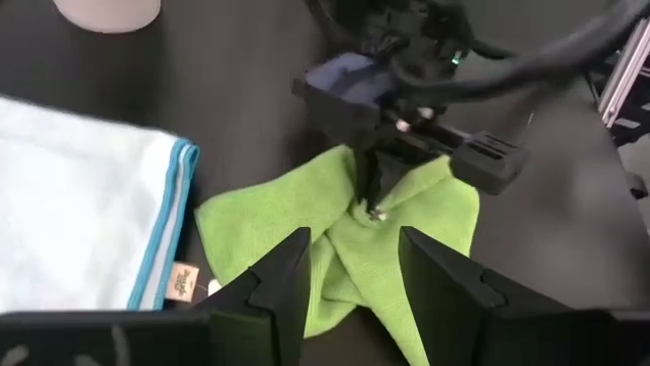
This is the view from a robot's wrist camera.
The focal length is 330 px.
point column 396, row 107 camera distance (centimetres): 19.8
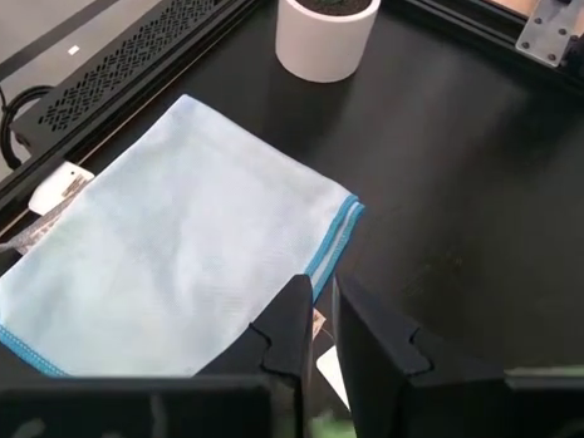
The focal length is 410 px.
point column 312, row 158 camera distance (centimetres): 38.4
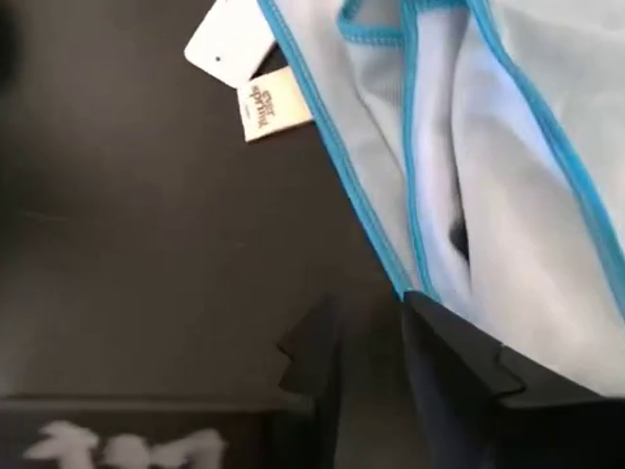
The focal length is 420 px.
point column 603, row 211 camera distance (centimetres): 12.3
